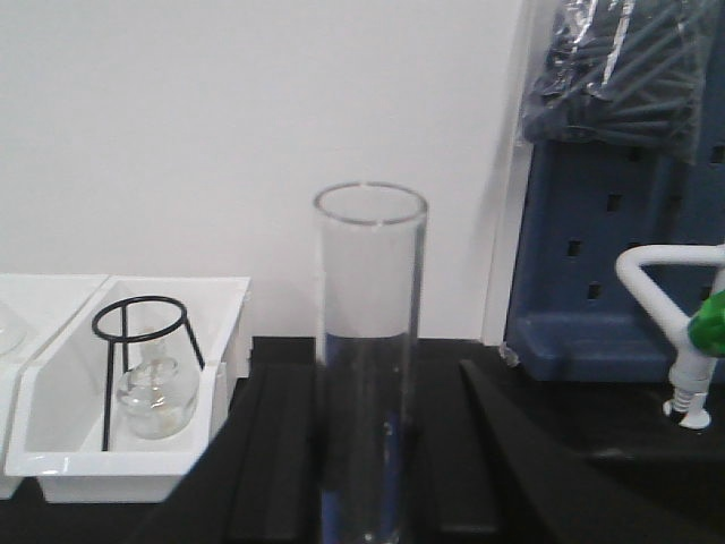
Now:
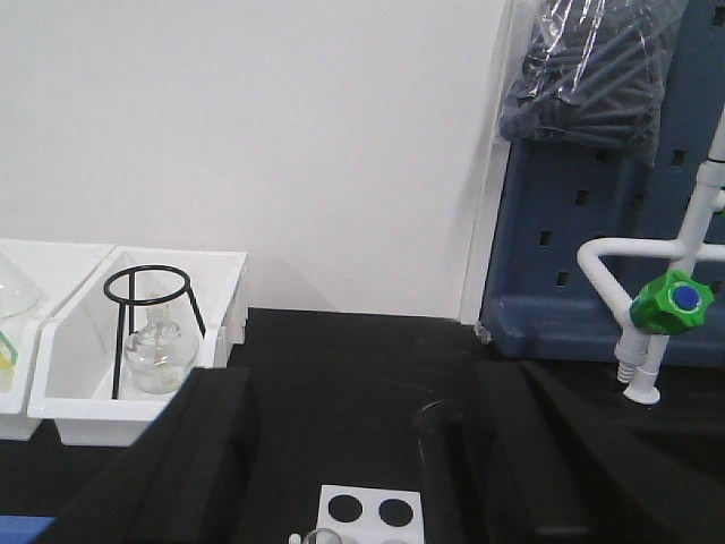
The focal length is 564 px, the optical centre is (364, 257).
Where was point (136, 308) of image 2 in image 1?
[129, 345]
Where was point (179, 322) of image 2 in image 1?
[177, 357]
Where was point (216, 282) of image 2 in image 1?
[217, 312]
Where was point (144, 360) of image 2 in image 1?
[139, 403]
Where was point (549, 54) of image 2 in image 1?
[577, 46]
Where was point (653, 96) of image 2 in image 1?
[692, 87]
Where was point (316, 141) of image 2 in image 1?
[321, 152]
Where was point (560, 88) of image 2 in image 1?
[589, 83]
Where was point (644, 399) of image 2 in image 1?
[692, 423]
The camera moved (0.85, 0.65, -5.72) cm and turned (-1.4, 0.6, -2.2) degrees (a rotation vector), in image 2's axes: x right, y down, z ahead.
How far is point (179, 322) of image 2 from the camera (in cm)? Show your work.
In image 1: (177, 357)
Lens distortion: small
Without the rotation = (177, 357) rotated by (1.4, -0.6, 2.2) degrees = (168, 336)
Shift in y = 336 - 322 = 14 px
Pixels from centre = 336 - 257 = 79 px
Depth = (focal length * move down - pixels from centre * move ahead) / shift = (564 * 0.65 - 79 * (-5.72)) / 14 = (366.6 - (-451.88)) / 14 = 818.48 / 14 = 58.5 cm
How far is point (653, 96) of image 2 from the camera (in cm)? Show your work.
In image 1: (692, 87)
Lens distortion: small
Without the rotation = (692, 87) rotated by (1.4, -0.6, 2.2) degrees = (693, 86)
Shift in x = 693 - 653 = 40 px
Pixels from centre = 693 - 364 = 329 px
Depth = (focal length * move right - pixels from centre * move ahead) / shift = (564 * 0.85 - 329 * (-5.72)) / 40 = (479.4 - (-1881.88)) / 40 = 2361.28 / 40 = 59.0 cm
